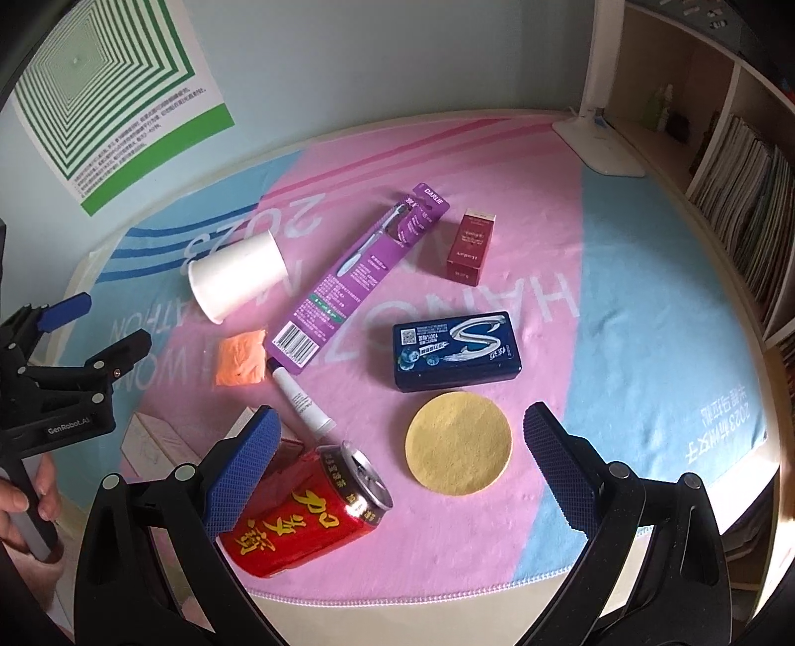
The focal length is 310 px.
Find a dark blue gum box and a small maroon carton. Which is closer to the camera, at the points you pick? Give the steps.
Dark blue gum box: at (456, 351), depth ≈ 21.6 cm
Small maroon carton: at (469, 247), depth ≈ 24.6 cm
Depths: 21.6 < 24.6
Answer: dark blue gum box
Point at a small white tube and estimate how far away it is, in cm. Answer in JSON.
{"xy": [302, 401], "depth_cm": 22.5}
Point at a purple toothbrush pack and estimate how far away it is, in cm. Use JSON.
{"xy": [357, 277], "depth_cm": 26.9}
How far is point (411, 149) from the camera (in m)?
0.374
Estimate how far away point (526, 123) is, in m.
0.387
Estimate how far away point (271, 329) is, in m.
0.270
